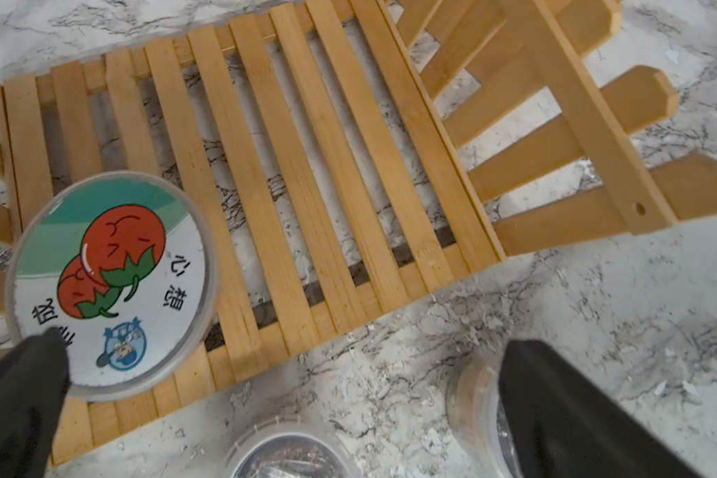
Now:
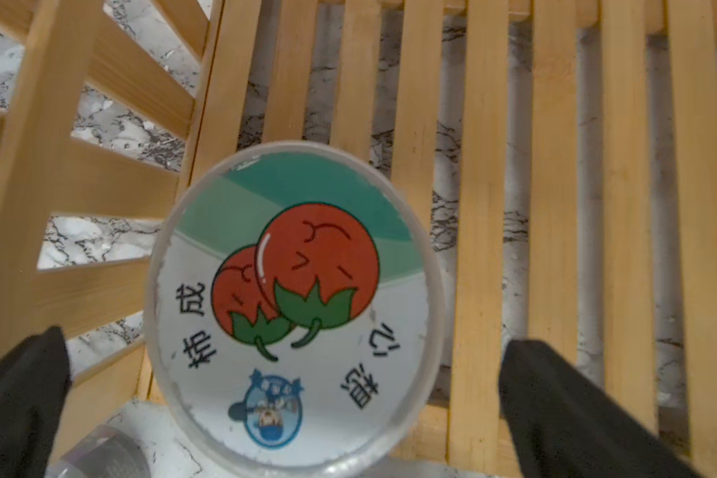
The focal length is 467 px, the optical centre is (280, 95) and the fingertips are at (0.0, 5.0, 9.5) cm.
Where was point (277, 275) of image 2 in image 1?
[100, 265]
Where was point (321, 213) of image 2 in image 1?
[116, 213]
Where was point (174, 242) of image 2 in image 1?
[19, 283]
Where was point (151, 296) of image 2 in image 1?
[14, 326]
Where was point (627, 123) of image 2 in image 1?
[313, 90]
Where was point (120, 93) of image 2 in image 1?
out of view
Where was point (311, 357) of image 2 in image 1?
[139, 300]
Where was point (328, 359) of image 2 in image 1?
[150, 295]
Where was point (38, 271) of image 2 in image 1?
out of view
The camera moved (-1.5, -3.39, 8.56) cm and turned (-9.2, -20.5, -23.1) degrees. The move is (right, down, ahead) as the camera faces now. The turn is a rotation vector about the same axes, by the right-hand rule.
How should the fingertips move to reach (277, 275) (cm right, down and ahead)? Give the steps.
Match in image 1: (100, 265)
Lens distortion: small
With the camera's turn undone = (100, 265) rotated by (9.2, 20.5, 23.1) degrees = (243, 133)
Parallax in y = 133 - 275 = -142 px
Pixels from centre = 133 - 95 = 38 px
Depth = (focal length × move down - pixels from centre × move ahead) / parallax = (467 × (-3.39) - 38 × 8.56) / (-142) = (-1583.13 - 325.28) / (-142) = -1908.41 / (-142) = 13.4 cm
Right of the camera ≈ -0.1 cm
Down from the camera ≈ 4.8 cm
From the fingertips = (right, down, depth) - fingertips = (-0.1, 4.8, 13.4) - (0.0, 5.0, 9.5) = (-0.1, -0.2, 3.9) cm
Between the fingers? no
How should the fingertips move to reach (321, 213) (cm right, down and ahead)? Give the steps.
Match in image 1: (116, 213)
Lens distortion: small
With the camera's turn undone = (116, 213) rotated by (9.2, 20.5, 23.1) degrees = (271, 96)
Parallax in y = 96 - 213 = -117 px
Pixels from centre = 96 - 95 = 1 px
Depth = (focal length × move down - pixels from centre × move ahead) / parallax = (467 × (-3.39) - 1 × 8.56) / (-117) = (-1583.13 - 8.56) / (-117) = -1591.69 / (-117) = 13.6 cm
Right of the camera ≈ 1.2 cm
Down from the camera ≈ 3.2 cm
From the fingertips = (right, down, depth) - fingertips = (1.2, 3.2, 13.6) - (0.0, 5.0, 9.5) = (1.2, -1.8, 4.1) cm
Between the fingers? no
